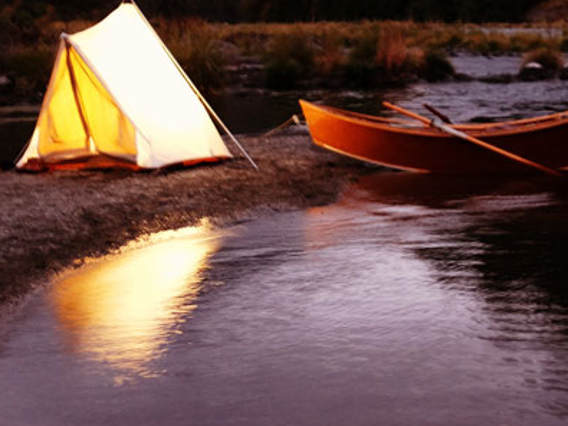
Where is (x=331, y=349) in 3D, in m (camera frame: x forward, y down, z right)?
(8.48, 1.00, 0.35)

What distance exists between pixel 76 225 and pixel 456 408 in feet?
21.0

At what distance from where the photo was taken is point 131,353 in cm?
855

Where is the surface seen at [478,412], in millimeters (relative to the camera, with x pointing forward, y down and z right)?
(7004, 1228, 1193)

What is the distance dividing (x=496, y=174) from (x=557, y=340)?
8788mm

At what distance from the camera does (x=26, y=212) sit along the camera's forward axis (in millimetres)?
12728

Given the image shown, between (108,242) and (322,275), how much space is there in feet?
8.57

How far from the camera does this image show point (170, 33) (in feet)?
111

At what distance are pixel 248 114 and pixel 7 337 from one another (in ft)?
62.1

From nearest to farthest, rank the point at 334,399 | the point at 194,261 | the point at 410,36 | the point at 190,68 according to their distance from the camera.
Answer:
the point at 334,399 → the point at 194,261 → the point at 190,68 → the point at 410,36

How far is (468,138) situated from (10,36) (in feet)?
80.7

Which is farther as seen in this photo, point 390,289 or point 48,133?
point 48,133

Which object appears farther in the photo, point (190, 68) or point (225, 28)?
point (225, 28)

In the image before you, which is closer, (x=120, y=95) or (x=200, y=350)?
(x=200, y=350)

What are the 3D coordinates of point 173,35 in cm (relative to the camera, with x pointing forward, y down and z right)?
(3380, -521, -322)

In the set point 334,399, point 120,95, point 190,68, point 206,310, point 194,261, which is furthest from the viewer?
point 190,68

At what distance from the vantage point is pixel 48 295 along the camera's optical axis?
33.4ft

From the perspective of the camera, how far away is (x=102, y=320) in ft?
30.9

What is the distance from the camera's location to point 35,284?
1050 cm

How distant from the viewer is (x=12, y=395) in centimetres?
766

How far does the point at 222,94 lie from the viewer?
3325 centimetres

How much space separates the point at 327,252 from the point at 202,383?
4226 mm

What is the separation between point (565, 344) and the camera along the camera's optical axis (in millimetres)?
8375
